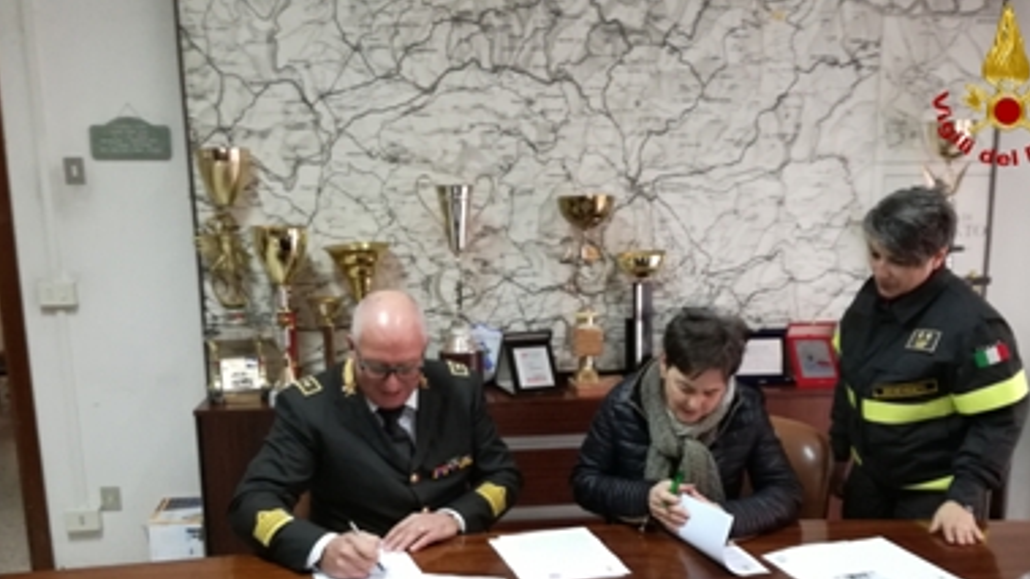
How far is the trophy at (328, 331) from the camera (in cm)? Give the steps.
Edges: (325, 294), (334, 362)
Physical size: about 22.0 cm
Apparent size = sqrt((334 - 325)^2 + (362 - 294)^2) = 69 px
Focal length: about 950 px
Distance = focal length * physical size / apparent size = 950 * 22.0 / 69 = 302.9 cm
